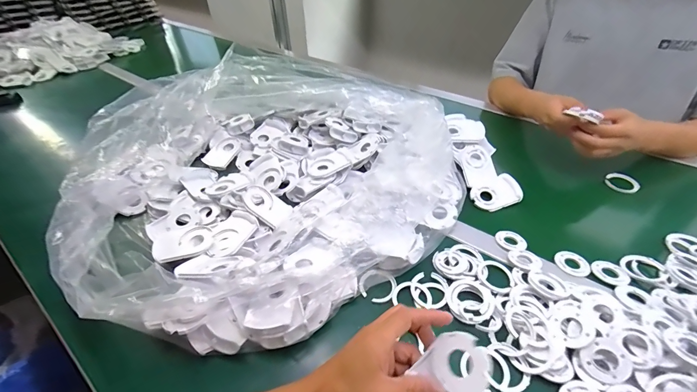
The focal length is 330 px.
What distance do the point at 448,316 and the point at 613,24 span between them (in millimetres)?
738

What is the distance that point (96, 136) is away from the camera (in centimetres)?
64.1

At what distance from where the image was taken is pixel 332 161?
0.617 metres

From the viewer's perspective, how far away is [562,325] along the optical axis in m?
0.386

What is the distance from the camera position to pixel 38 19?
145.4 centimetres

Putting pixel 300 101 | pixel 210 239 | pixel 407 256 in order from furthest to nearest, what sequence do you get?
pixel 300 101, pixel 210 239, pixel 407 256

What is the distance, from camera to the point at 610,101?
2.376 ft

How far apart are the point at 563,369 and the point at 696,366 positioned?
0.385ft

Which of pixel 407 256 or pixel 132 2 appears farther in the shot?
pixel 132 2

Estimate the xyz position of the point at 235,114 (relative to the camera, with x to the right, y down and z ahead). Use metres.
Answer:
(-0.268, -0.195, 0.778)

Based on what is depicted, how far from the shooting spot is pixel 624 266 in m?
0.464

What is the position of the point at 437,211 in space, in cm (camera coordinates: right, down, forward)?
(14.5, 2.5, 53.6)

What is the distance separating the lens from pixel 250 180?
0.593 meters

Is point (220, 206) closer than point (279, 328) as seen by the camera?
No

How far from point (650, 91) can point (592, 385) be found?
0.633 meters

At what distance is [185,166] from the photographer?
2.155ft

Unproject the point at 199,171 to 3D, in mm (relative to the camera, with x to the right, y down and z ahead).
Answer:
(-298, -49, 658)

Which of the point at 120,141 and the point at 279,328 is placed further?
the point at 120,141

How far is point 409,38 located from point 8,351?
214.8 centimetres

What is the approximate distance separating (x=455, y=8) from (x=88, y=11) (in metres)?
1.936

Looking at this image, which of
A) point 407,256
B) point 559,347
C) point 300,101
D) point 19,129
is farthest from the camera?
point 19,129

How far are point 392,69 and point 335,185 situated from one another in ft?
4.917

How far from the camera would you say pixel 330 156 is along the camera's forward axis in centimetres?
63.4
